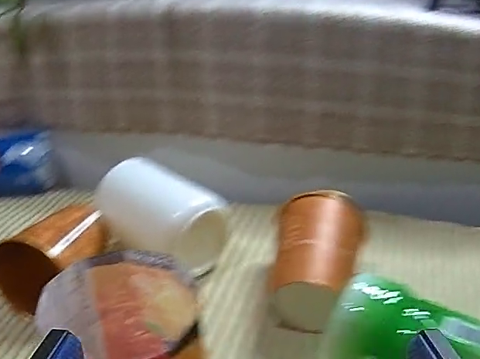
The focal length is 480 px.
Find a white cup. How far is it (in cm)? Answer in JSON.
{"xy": [153, 207], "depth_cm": 35.1}
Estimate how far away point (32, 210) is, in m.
0.46
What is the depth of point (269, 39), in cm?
40.9
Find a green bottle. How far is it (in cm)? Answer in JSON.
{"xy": [376, 315], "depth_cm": 25.4}
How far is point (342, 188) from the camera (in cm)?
46.8
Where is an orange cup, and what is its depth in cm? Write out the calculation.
Location: (321, 225)
Edge pixels: (306, 330), (326, 190)
Apparent span = √((326 − 306)² + (330 − 190)²) = 141 px
Actual span ≈ 10.3 cm
Distance from the camera = focal length × actual span ÷ apparent span = 480 × 10.3 ÷ 141 = 35.1 cm
